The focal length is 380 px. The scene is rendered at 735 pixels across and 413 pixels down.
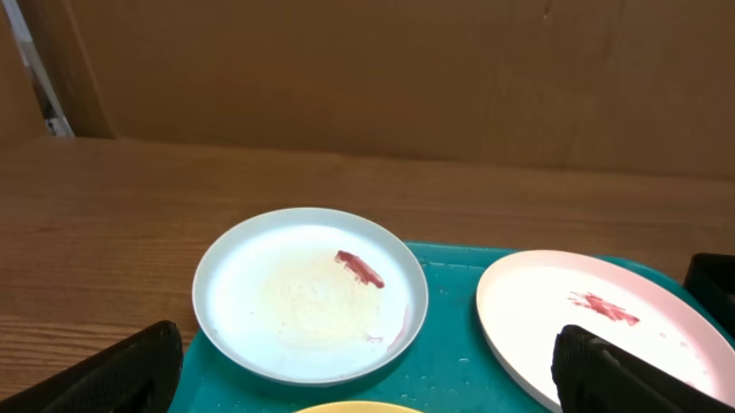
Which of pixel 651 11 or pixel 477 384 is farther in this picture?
pixel 651 11

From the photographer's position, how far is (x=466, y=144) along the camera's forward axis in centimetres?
60.3

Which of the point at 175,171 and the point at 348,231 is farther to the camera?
the point at 175,171

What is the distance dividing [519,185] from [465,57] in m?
0.198

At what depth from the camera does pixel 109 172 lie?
1.670ft

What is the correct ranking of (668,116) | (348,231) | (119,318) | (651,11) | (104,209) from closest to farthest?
1. (119,318)
2. (348,231)
3. (104,209)
4. (651,11)
5. (668,116)

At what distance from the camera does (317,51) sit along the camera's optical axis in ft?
1.797

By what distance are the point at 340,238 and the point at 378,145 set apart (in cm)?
27.7

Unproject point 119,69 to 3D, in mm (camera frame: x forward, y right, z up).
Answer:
(600, -391, 217)

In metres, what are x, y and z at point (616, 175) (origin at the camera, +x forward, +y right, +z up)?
(0.605, 0.397, 0.050)

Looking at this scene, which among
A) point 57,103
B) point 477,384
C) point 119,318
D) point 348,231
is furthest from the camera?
point 57,103

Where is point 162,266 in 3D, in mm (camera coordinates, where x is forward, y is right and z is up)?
(356, -192, -56)

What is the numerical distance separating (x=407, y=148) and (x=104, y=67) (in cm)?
49.8

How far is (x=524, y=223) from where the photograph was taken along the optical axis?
0.461 m

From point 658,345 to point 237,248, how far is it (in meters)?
0.357

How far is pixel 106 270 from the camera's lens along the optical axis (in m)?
0.345

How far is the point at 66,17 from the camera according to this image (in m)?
0.565

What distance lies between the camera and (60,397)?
0.196 ft

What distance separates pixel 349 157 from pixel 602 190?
0.376m

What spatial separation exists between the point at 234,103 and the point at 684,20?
0.641 m

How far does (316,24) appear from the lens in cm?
52.9

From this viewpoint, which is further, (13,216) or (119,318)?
(13,216)

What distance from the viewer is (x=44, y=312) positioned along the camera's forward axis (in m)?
0.299
